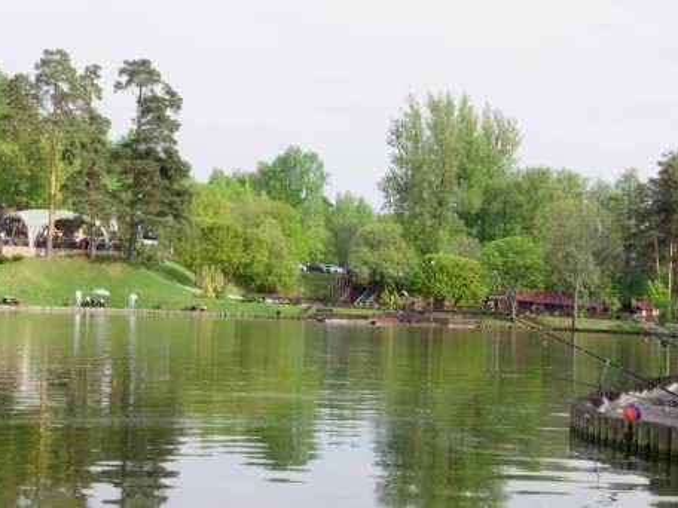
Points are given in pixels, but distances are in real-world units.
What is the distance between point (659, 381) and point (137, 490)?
56.2 ft

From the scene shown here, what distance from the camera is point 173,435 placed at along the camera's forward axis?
18.9 meters

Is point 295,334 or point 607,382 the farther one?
point 295,334

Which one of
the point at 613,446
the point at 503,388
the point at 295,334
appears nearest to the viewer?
the point at 613,446

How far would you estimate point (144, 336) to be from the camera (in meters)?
48.0

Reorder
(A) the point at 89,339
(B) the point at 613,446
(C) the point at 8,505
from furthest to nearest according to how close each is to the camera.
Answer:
(A) the point at 89,339 → (B) the point at 613,446 → (C) the point at 8,505

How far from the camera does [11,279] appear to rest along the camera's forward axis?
7888 cm

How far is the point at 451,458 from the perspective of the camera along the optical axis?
17.7 metres

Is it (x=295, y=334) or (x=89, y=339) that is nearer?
(x=89, y=339)

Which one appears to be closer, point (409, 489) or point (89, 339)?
point (409, 489)

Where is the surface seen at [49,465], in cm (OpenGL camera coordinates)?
(-428, -313, -1548)

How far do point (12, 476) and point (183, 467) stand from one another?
2557mm

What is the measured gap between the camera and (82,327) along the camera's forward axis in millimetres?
53711

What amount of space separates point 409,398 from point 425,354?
18309mm

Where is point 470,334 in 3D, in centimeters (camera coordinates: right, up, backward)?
(850, -524, -6799)

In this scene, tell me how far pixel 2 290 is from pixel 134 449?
63523 millimetres

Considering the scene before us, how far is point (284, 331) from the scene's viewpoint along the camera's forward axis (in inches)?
2317

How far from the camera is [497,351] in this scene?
49787 millimetres

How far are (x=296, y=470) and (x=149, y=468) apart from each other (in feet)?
7.37

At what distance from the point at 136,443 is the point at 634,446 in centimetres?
884

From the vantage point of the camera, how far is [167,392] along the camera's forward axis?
25.5 m

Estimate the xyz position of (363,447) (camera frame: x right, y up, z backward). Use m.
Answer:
(0.43, -3.41, -18.46)

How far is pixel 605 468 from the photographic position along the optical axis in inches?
684
